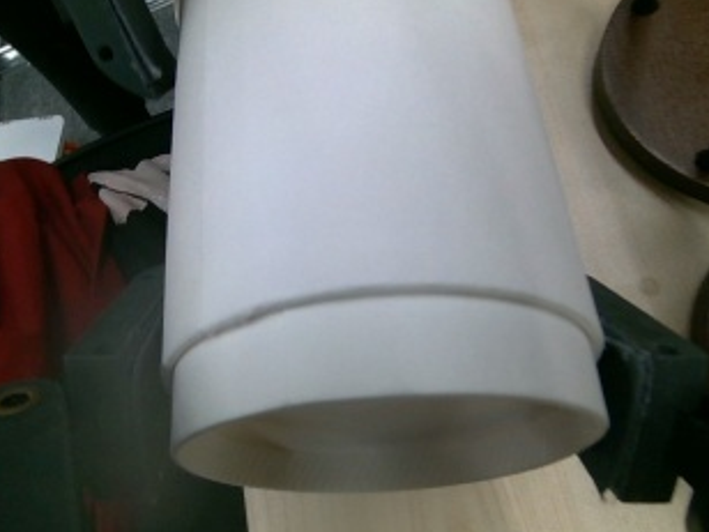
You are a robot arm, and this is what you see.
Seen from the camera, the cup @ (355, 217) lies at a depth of 53 millimeters.
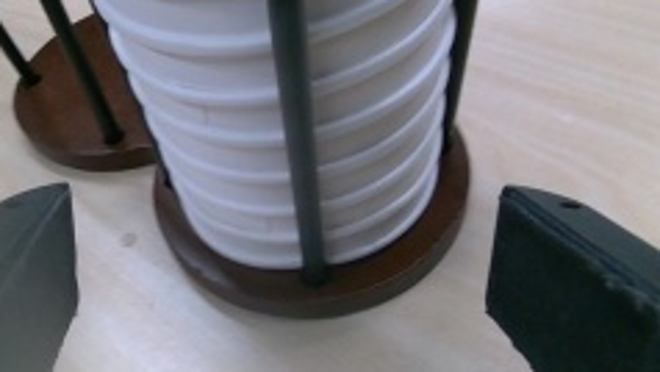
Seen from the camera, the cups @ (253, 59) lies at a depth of 118 millimeters.
